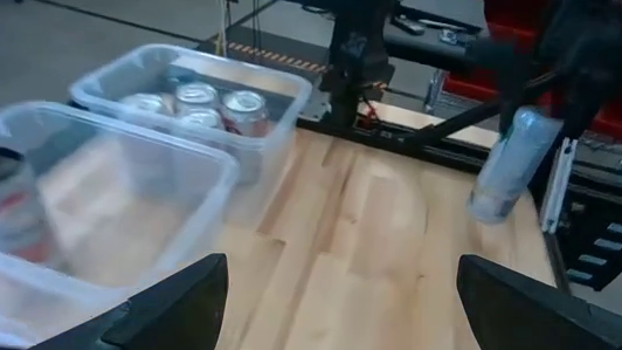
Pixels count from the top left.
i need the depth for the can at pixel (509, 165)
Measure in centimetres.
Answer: From the lens, the can at pixel (509, 165) is about 54.2 cm away.
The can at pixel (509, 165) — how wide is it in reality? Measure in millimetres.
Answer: Edge to edge, the can at pixel (509, 165) spans 69 mm.
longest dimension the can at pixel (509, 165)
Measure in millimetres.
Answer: From one end to the other, the can at pixel (509, 165) is roughly 178 mm.
